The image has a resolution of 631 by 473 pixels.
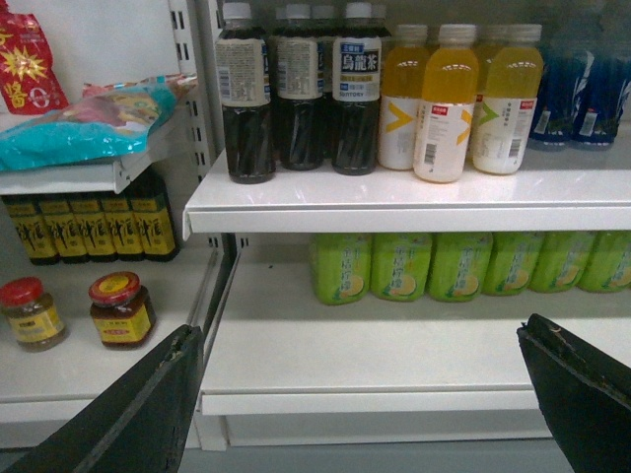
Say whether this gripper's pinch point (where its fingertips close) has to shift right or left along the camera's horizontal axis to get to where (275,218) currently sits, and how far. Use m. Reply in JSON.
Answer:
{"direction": "left", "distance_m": 0.064}

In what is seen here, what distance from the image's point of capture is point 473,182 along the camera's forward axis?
0.529 m

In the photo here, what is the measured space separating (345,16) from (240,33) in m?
0.132

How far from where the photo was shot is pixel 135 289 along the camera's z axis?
1.957 ft

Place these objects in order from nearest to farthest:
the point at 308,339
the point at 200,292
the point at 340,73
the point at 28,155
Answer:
the point at 28,155
the point at 340,73
the point at 308,339
the point at 200,292

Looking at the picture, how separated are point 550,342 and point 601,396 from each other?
1.6 cm

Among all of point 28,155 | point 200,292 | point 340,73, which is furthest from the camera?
point 200,292

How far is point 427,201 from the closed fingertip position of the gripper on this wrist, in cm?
40.5

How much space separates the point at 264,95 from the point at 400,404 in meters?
0.461

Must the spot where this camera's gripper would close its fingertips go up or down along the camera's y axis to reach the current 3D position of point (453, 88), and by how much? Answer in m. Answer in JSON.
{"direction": "up", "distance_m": 0.207}

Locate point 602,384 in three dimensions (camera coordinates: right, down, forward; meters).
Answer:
(0.053, 0.027, 0.074)

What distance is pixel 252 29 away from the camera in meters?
0.467

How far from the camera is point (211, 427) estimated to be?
63.5 centimetres

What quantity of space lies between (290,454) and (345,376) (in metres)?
0.207

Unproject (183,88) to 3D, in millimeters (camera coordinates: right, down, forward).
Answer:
(-242, -273, 693)

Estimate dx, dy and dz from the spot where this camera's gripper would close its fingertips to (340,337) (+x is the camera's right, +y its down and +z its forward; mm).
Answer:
(21, 131, 547)

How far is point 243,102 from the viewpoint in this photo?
477 mm

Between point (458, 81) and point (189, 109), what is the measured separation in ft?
1.589

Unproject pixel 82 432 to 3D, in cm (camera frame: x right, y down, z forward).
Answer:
(-4.0, 3.1, 6.5)

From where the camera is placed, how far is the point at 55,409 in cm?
55.6

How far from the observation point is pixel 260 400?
1.856 ft

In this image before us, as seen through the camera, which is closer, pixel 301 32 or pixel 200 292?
pixel 301 32

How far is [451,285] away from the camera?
0.691 metres

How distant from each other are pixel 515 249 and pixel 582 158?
176 mm

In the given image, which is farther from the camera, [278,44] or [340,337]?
[340,337]

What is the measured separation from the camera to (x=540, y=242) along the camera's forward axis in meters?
0.679
